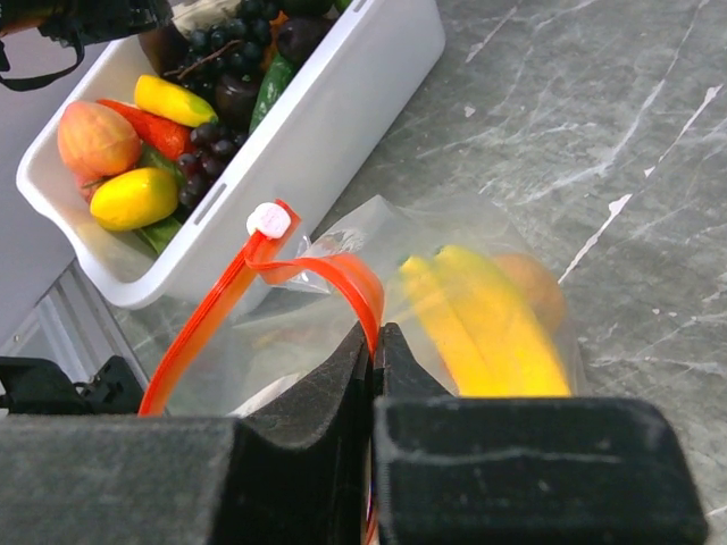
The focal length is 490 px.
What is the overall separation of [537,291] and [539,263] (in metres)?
0.03

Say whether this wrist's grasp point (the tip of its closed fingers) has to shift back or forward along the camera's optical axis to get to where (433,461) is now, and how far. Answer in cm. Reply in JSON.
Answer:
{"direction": "back", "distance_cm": 11.7}

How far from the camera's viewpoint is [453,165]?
0.47 metres

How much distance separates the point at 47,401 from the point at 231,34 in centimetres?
37.1

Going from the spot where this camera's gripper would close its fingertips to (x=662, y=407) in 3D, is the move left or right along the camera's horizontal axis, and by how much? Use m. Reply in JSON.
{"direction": "right", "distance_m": 0.200}

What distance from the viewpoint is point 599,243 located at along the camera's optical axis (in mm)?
380

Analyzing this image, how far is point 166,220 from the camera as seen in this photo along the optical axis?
0.53 m

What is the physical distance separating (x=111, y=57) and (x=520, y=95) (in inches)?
17.53

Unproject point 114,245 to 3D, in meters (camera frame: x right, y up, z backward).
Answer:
(-0.242, 0.026, -0.496)

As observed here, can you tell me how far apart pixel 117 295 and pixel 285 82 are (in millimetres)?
238

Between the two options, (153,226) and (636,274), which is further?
(153,226)

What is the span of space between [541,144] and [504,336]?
0.20 meters

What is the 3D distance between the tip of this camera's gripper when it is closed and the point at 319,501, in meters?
0.09

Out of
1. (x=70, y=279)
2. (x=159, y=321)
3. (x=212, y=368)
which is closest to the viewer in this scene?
(x=212, y=368)

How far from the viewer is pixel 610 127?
1.345 ft

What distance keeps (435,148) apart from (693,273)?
25.5 centimetres

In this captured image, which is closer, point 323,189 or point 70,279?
point 323,189

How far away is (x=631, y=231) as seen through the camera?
372 millimetres

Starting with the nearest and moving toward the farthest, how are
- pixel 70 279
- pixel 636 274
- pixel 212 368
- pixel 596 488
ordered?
pixel 596 488, pixel 636 274, pixel 212 368, pixel 70 279

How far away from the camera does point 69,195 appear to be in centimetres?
54.6

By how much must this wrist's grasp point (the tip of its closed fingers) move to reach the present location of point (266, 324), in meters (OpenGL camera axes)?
(-0.101, -0.034, -0.355)

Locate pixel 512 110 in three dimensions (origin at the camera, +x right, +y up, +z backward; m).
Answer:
(0.144, 0.155, -0.462)

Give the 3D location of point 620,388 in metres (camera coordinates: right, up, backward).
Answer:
(0.183, -0.083, -0.337)

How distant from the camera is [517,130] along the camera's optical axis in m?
0.45

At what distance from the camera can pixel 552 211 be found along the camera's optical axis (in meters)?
0.41

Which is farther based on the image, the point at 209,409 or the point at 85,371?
the point at 85,371

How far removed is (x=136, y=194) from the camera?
0.49 metres
